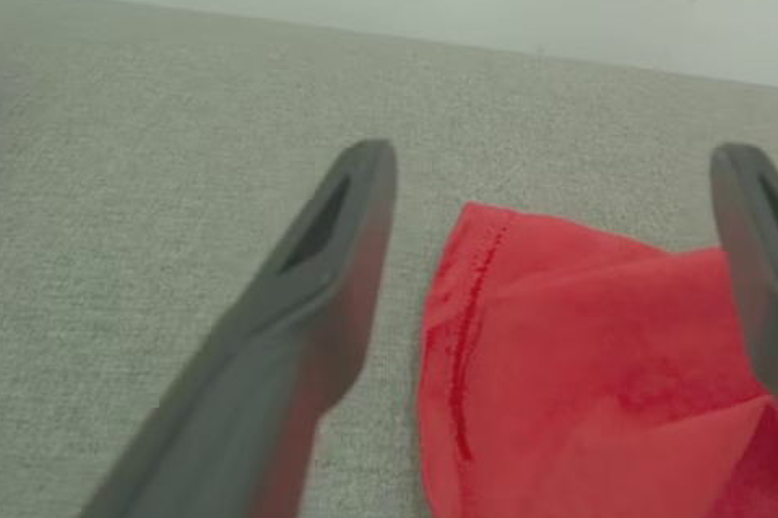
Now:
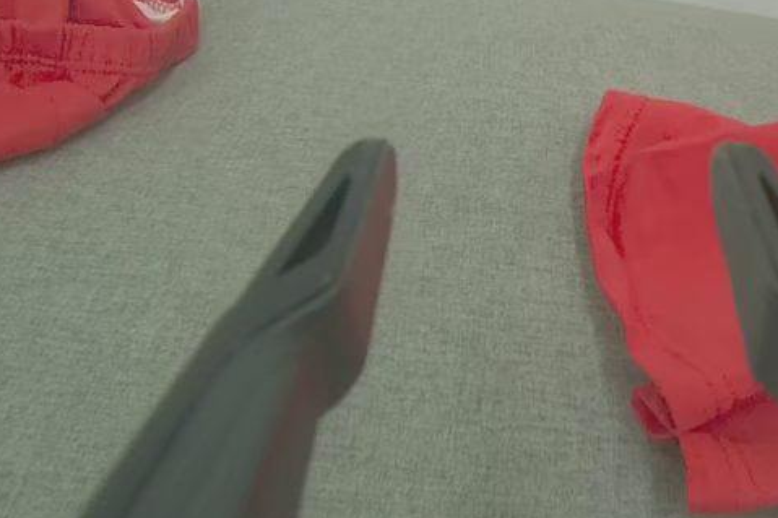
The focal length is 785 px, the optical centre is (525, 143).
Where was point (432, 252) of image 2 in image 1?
hidden
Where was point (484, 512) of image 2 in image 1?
out of view
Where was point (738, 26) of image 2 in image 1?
[626, 92]
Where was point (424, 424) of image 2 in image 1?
out of view
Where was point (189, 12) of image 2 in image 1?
out of view
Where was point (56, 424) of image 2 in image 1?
out of view
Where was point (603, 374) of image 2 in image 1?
out of view
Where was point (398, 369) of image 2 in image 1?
out of view
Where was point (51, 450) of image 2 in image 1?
out of view
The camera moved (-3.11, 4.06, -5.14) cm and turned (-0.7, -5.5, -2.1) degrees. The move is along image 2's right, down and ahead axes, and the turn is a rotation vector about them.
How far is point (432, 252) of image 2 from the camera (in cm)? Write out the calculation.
In image 1: hidden, so can't triangulate
Estimated depth ≈ 26.5 cm
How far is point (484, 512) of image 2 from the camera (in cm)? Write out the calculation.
In image 1: out of view, so can't triangulate
Estimated depth ≈ 20.1 cm
